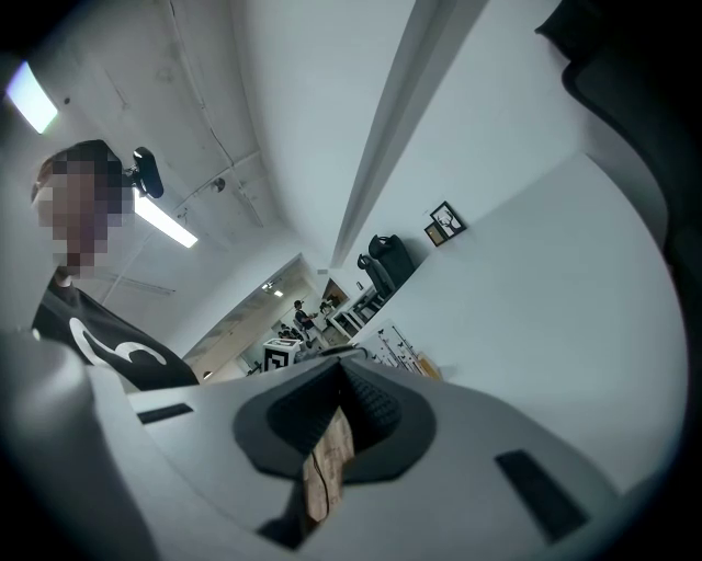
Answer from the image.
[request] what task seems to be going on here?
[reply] The gripper seems to be holding or picking up a piece that looks like wood.
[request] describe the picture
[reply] A tilted fisheye wrist view of a white-walled room, with dark gripper fingers around a wood-looking piece at the bottom, a person in a black top on the left, and chairs, frames and other people in the background.
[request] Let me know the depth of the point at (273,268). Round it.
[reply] 10 feet
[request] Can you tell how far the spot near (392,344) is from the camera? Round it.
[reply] 1 foot
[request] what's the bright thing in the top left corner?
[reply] It's a ceiling light.
